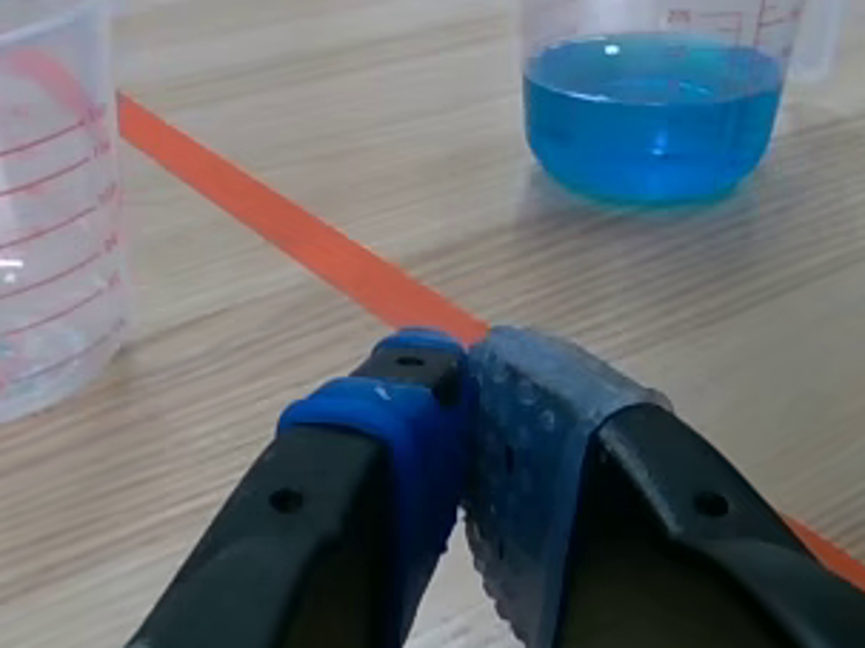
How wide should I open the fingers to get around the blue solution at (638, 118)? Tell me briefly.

That'd be about 2.0 inches.

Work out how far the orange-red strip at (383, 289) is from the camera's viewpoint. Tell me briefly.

I'd estimate 11.9 inches.

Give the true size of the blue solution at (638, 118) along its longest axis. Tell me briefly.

Probably 2.9 inches.

